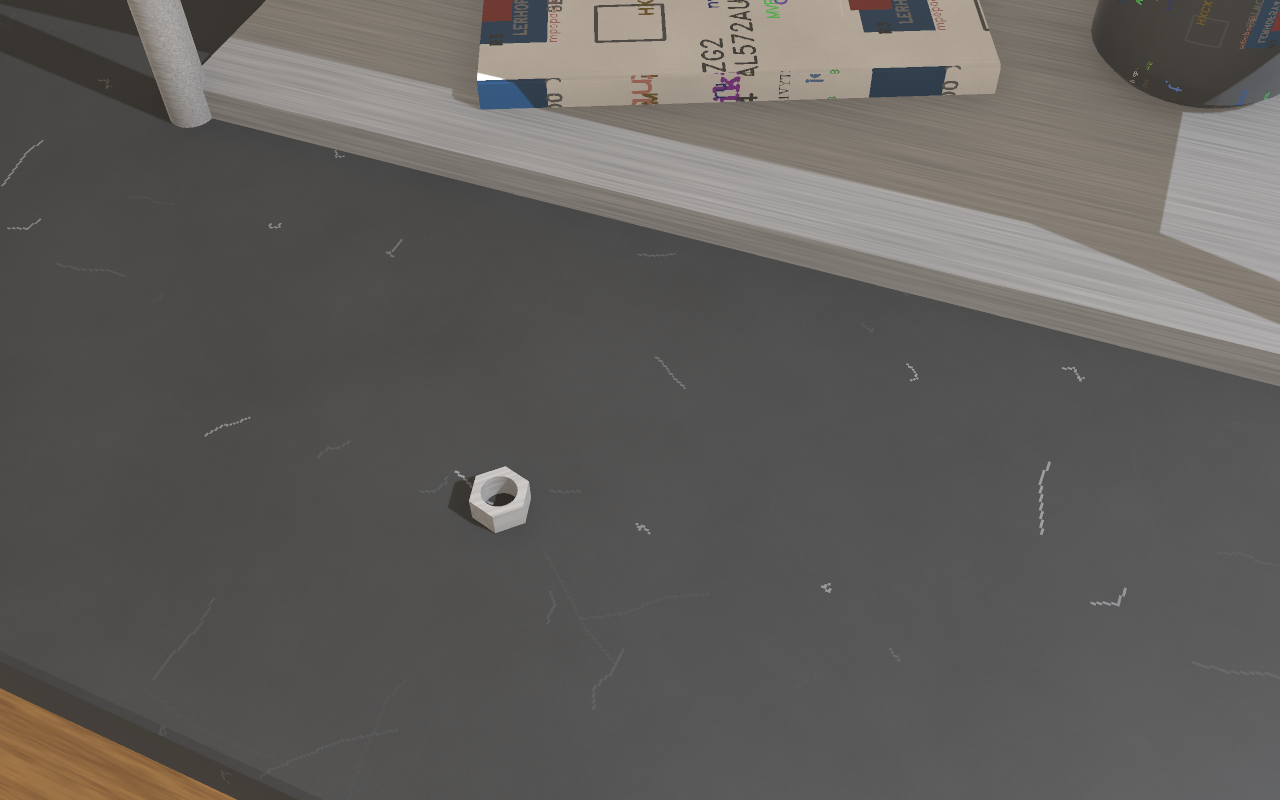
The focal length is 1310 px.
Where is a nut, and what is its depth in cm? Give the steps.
Pixel: (497, 486)
Edge pixels: (470, 508), (529, 490)
Apparent size = sqrt((529 - 470)^2 + (508 - 490)^2) = 62 px
Physical size: about 1.8 cm
Depth = focal length * physical size / apparent size = 1310 * 1.8 / 62 = 38.0 cm
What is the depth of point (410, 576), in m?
0.38
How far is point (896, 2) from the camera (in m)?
0.51
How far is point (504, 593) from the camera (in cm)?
37.1
